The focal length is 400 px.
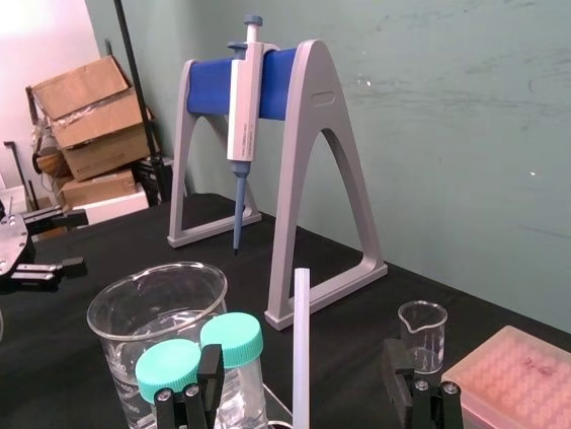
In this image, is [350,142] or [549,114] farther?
[549,114]

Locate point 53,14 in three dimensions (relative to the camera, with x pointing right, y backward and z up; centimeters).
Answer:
(-132.0, -222.7, 113.4)

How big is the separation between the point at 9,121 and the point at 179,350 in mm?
2644

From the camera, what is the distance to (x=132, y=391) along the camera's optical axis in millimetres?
252

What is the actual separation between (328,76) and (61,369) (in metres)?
0.39

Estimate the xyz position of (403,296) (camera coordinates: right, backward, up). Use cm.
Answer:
(13.1, -44.5, -9.1)

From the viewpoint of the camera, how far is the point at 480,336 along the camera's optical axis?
1.223ft

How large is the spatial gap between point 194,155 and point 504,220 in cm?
129.0

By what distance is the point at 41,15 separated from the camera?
7.213 feet

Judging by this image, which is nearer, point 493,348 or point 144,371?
point 144,371

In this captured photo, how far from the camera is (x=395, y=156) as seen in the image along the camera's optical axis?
0.80 m

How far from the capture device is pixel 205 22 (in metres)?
1.24

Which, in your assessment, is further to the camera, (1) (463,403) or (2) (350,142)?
(2) (350,142)

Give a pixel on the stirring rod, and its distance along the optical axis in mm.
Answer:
(301, 343), 172 mm

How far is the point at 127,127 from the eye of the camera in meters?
1.76

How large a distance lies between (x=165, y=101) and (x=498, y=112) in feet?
4.71

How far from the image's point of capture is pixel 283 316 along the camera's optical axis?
0.41 m

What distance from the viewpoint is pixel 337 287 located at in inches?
17.71
